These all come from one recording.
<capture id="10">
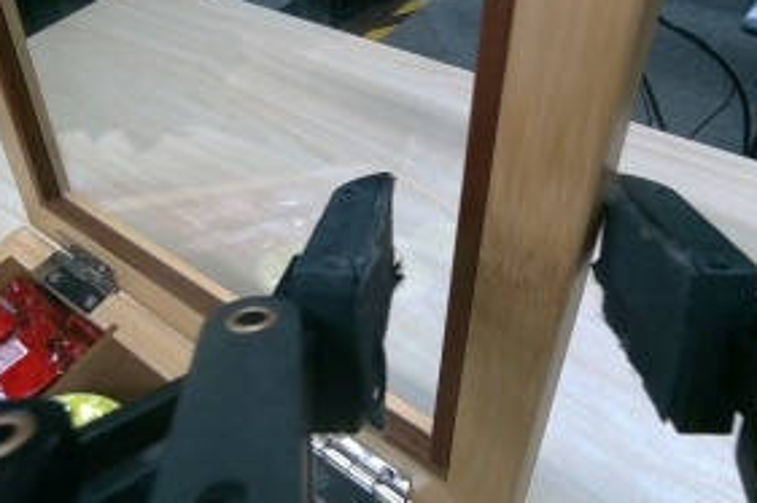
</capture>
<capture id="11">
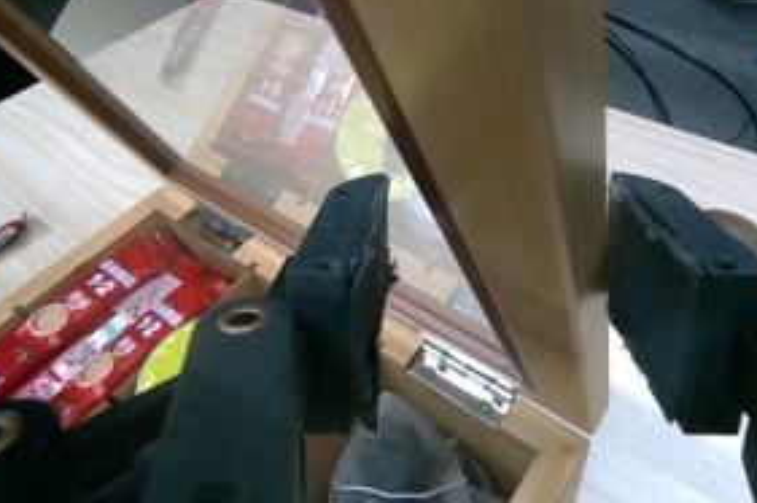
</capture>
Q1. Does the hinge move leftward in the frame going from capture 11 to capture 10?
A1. yes

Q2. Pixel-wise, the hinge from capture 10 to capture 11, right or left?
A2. right

